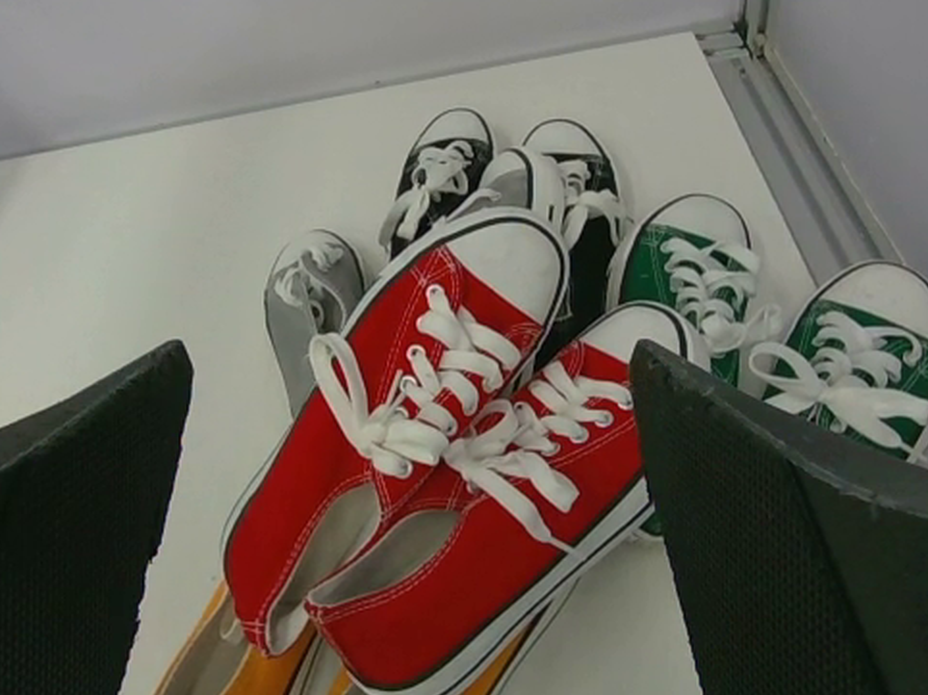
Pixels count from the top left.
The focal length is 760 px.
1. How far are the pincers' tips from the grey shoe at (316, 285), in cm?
35.8cm
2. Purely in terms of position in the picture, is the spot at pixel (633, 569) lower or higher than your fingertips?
Lower
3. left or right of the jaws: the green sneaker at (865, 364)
Right
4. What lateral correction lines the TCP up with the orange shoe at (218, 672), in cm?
9.6cm left
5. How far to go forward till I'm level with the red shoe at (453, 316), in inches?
5.5in
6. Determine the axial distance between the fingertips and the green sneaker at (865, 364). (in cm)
13.9cm
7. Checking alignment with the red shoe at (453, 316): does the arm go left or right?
Right
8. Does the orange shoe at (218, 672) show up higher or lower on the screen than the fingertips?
Lower
